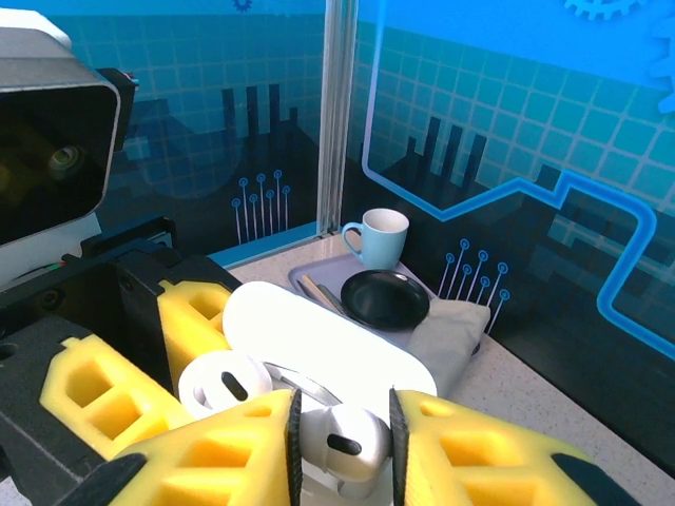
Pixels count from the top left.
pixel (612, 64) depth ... 17.1 inches
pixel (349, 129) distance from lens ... 32.1 inches
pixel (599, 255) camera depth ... 19.7 inches
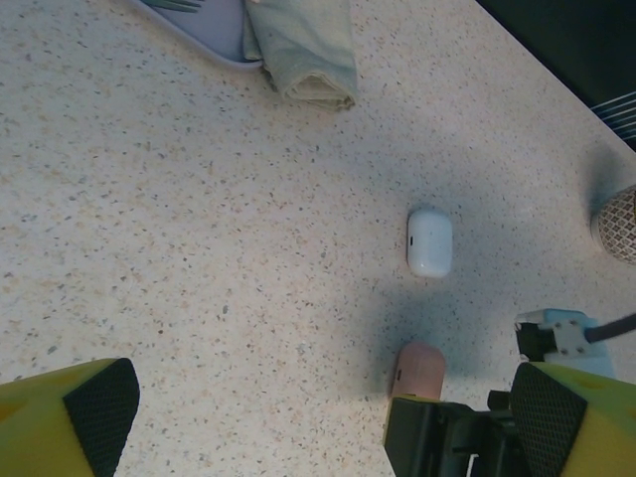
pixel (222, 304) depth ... 9.9 inches
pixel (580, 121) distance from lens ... 21.7 inches
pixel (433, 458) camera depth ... 9.0 inches
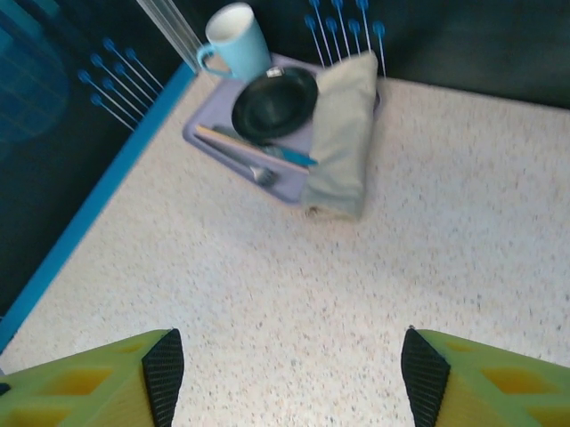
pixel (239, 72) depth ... 23.7 inches
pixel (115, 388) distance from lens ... 2.4 inches
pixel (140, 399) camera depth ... 2.7 inches
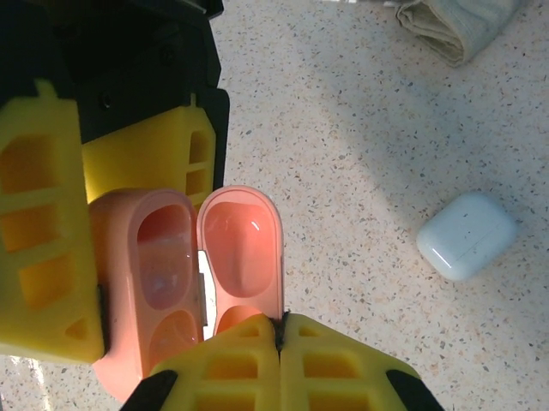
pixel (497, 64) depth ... 10.4 inches
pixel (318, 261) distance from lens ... 10.1 inches
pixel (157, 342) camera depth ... 3.4 inches
